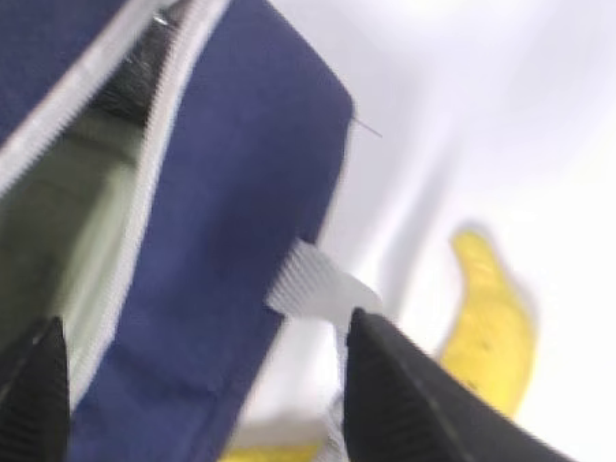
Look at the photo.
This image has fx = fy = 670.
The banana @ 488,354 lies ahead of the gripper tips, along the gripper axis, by 11.2 cm.
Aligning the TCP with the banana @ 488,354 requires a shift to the right.
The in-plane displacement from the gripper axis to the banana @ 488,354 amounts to 11.1 cm to the right and 8.0 cm down.
